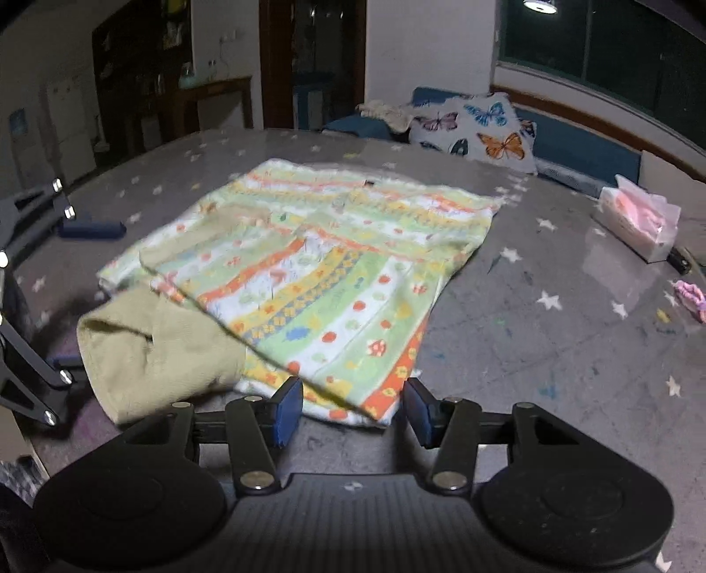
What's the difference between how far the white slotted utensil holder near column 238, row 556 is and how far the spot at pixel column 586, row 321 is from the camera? Not found
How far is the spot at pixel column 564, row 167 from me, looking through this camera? Approx. 137.5 centimetres
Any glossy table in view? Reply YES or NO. YES
